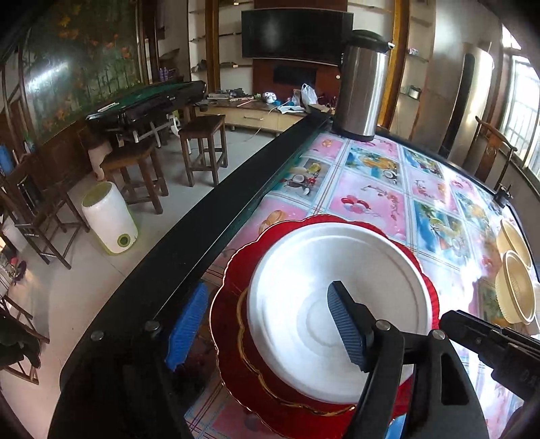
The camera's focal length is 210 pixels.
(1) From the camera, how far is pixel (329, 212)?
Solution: About 28cm
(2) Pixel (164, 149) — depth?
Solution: About 202cm
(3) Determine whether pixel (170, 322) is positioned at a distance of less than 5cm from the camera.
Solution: No
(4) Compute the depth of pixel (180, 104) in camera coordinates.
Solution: About 136cm
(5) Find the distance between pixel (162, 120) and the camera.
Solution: About 155cm
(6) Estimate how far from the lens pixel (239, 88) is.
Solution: About 225cm
